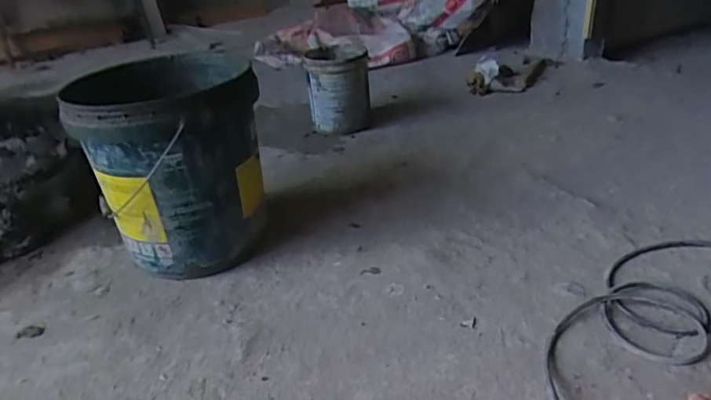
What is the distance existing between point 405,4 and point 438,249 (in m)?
1.421

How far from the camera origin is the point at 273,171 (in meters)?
1.254

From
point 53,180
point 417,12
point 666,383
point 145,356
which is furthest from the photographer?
point 417,12

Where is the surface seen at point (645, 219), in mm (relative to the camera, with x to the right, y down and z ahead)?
(532, 35, 987)

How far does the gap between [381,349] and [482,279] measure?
0.721ft

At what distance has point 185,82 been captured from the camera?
102.7 cm

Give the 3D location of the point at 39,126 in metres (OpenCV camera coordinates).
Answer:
(-0.914, -0.212, 1.554)

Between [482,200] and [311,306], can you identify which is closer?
[311,306]

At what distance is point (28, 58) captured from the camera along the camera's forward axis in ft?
7.236

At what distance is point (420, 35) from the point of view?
189.4 centimetres

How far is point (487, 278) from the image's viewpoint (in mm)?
870

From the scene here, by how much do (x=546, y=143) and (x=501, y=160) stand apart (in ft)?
0.450

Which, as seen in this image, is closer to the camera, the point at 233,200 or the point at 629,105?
the point at 233,200

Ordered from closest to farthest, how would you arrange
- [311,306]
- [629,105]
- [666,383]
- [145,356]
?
[666,383] → [145,356] → [311,306] → [629,105]

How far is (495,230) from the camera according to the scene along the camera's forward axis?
97.5cm

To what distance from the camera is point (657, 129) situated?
4.105ft

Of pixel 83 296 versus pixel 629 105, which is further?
pixel 629 105

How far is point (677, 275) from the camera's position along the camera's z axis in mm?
842

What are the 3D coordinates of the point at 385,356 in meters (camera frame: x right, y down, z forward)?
(0.042, 0.216, 0.742)

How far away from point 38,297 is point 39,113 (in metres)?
0.886

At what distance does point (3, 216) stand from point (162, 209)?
409 mm

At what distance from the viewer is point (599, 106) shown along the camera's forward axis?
137.0 cm

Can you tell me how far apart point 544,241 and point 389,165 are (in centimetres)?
40.7
